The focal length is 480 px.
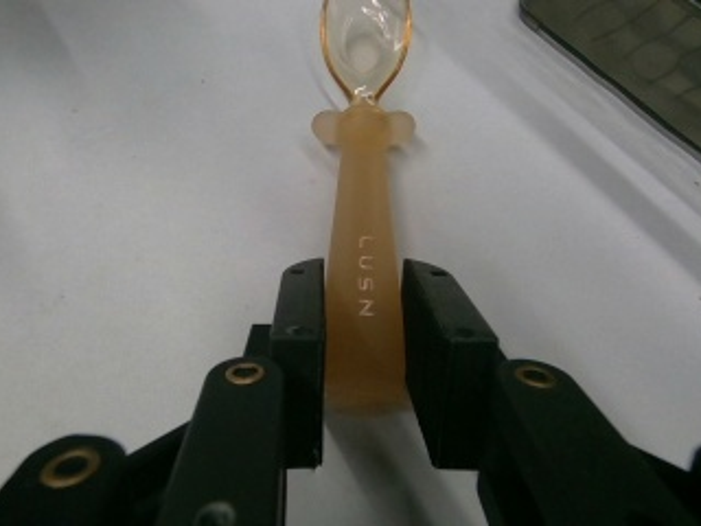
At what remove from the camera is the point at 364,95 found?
0.130 metres

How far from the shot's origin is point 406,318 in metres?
0.085

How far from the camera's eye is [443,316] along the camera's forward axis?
0.072 m

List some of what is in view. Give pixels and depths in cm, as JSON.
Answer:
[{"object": "amber spoon", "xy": [360, 272], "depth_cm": 8.6}]

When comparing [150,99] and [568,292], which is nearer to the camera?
[568,292]

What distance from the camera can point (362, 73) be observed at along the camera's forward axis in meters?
0.139

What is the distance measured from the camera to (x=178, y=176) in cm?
12.9

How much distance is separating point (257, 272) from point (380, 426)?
4.7 centimetres

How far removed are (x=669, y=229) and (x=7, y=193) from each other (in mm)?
177

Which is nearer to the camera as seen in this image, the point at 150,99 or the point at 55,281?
the point at 55,281

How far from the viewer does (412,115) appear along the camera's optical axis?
0.141 meters

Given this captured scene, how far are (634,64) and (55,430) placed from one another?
174 millimetres

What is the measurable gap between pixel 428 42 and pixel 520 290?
0.288 feet

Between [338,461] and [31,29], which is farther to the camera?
[31,29]

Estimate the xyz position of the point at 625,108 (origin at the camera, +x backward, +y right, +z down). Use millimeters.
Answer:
(-145, 80, -45)

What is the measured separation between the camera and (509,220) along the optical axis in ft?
0.419

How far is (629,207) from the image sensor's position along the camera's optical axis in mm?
131

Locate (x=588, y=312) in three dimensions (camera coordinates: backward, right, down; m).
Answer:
(-0.117, 0.056, 0.012)
